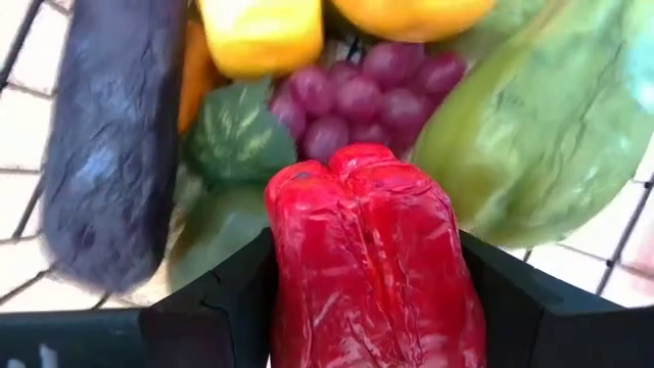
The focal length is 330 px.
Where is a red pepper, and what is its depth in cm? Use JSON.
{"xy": [378, 308], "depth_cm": 7.0}
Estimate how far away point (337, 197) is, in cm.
7.7
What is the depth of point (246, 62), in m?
0.128
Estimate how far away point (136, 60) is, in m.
0.109
